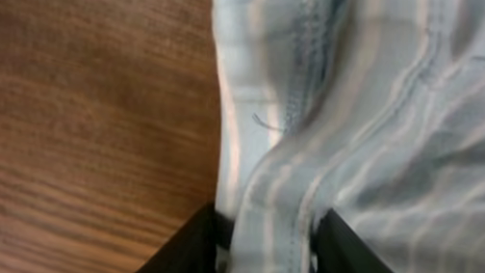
Left/right offset of the striped cloth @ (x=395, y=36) with respect to the end effector? [centimetres] Number only. Use signs: + is right.

+3.0

Can you tell how far the striped cloth is from the camera? [centimetres] Number only.

7.1

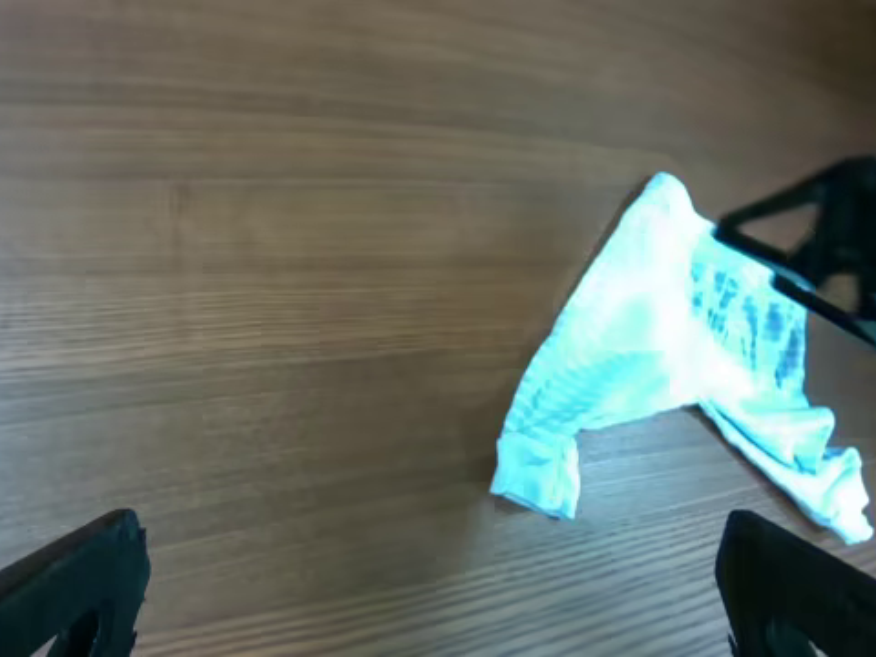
Left/right offset of the cloth @ (x=677, y=334) with respect to the end effector? [centimetres] Number only. Use signs: + is right.

+17.3

Can you tell how far the cloth @ (x=677, y=334) is from the camera? [centimetres] Number only.

42.7

